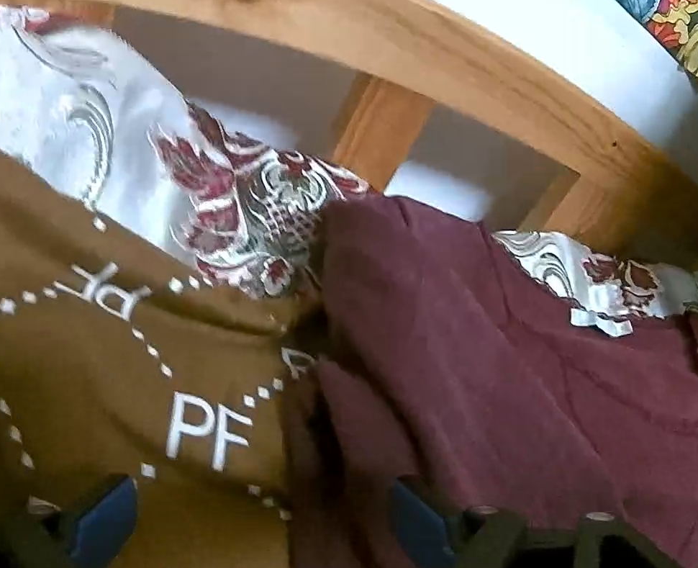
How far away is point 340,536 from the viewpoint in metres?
0.175

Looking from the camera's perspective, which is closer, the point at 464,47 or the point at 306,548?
the point at 306,548

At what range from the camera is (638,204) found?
0.406 meters

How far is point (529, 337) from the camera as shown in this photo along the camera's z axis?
0.930ft

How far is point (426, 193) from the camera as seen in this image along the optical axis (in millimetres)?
367

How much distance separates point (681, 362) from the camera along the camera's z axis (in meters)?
0.335

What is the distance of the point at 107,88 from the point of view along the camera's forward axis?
213 mm

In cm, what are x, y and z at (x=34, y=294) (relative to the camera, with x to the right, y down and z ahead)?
(-10.7, 0.1, 16.2)

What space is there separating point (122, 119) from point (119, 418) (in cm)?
13.4

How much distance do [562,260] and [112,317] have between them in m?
0.308

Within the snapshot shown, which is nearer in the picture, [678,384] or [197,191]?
[197,191]

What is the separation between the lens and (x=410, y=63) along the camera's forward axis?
282 mm

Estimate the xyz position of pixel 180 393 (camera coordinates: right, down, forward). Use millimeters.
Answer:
(-60, 39, 181)

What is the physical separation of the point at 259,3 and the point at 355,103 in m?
0.079

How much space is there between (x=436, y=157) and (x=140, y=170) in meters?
0.197

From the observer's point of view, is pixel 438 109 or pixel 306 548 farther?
pixel 438 109

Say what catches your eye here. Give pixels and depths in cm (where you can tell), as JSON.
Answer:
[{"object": "white floral sheet", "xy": [86, 98], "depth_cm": 20.3}, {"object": "maroon garment", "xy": [546, 401]}]

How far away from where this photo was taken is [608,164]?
36.9 centimetres
